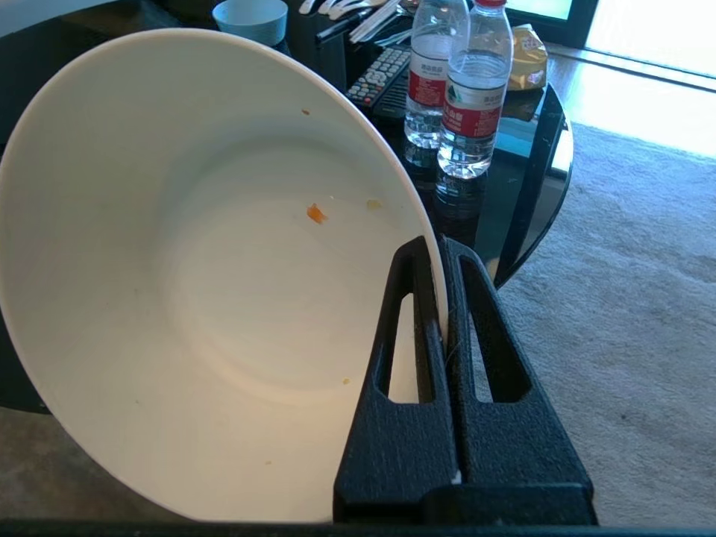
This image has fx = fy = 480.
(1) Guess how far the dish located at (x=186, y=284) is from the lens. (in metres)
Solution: It's 0.175 m away.
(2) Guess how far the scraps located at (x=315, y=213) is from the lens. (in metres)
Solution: It's 0.163 m away.
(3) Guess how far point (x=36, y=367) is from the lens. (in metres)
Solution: It's 0.140 m away.
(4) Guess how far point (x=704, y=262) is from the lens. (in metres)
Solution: It's 1.048 m away.
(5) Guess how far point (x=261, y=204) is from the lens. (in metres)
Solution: It's 0.167 m away.
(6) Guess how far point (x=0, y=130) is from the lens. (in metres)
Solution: It's 0.665 m away.
